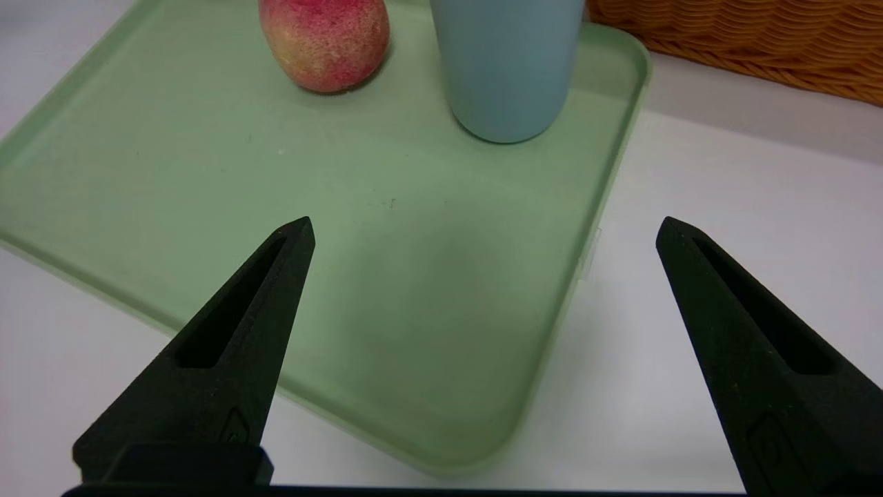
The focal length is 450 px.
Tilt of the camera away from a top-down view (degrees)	26 deg
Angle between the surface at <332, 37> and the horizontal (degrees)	68 deg
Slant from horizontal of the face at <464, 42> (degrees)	86 deg
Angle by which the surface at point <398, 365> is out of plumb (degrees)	90 deg
